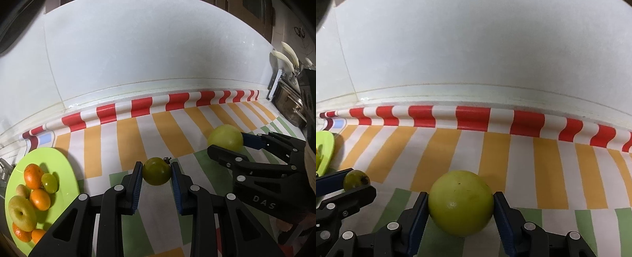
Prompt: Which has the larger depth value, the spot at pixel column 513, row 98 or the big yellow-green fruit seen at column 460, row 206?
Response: the spot at pixel column 513, row 98

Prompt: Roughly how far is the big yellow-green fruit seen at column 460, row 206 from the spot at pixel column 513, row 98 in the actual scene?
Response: 166 mm

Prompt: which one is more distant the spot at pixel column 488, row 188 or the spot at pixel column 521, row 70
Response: the spot at pixel column 521, row 70

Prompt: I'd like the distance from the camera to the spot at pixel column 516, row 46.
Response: 175 mm

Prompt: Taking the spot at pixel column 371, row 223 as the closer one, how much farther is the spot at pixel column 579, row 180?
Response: 43 mm

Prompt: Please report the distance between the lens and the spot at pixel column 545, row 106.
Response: 206 mm

